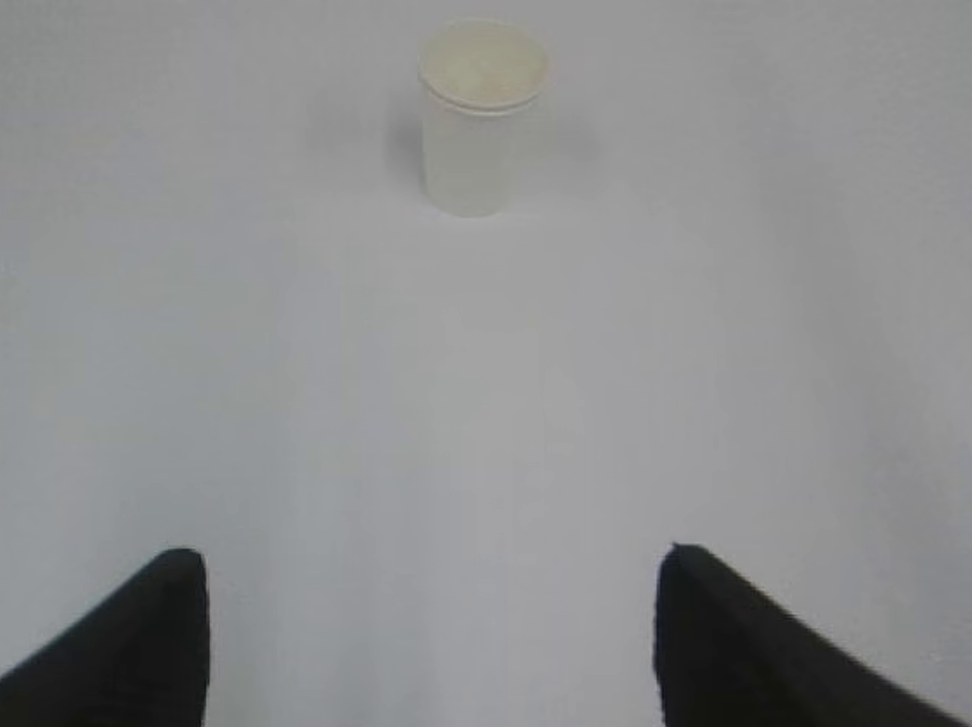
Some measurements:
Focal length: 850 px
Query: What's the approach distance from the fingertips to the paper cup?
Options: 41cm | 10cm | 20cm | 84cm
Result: 41cm
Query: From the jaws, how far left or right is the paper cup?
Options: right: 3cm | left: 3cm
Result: right: 3cm
